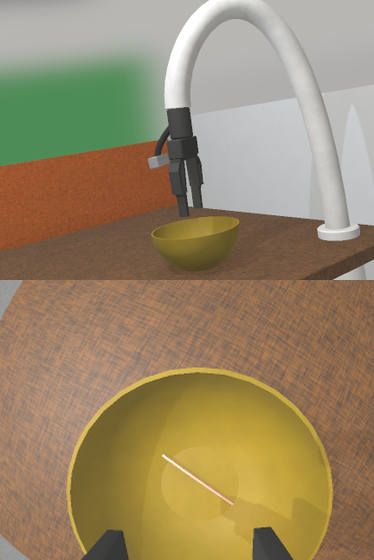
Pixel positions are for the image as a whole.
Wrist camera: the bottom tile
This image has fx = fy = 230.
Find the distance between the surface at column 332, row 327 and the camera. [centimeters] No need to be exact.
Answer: That's 20 cm.
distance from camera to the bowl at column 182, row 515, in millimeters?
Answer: I'd say 207 mm.
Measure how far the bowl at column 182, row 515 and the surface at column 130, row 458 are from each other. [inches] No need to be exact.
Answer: I get 3 in.
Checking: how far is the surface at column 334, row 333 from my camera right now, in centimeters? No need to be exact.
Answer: The camera is 20 cm from the surface at column 334, row 333.
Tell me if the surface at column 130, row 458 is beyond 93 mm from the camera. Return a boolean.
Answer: True
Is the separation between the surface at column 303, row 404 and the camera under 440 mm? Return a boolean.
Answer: True
